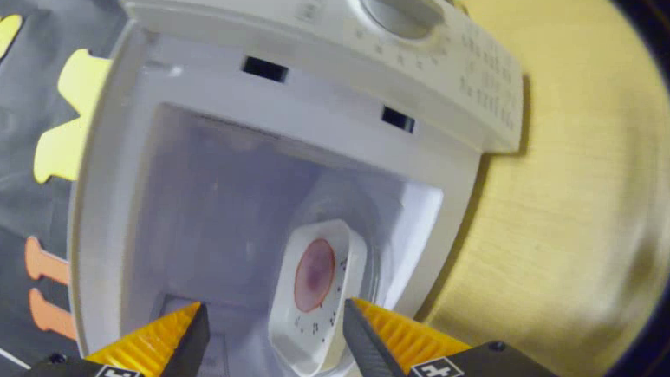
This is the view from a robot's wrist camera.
<question>Please report the distance between the lens and point (150, 372). Round it.</question>
<answer>The distance between the lens and point (150, 372) is 6 centimeters.</answer>
<question>Could you estimate how far point (453, 198) is from the camera? Round it.</question>
<answer>The depth at point (453, 198) is 19 centimeters.</answer>
<question>Measure point (438, 354) to point (491, 207), straight line. Round it.</question>
<answer>Point (491, 207) lies at a distance from point (438, 354) of about 14 centimeters.</answer>
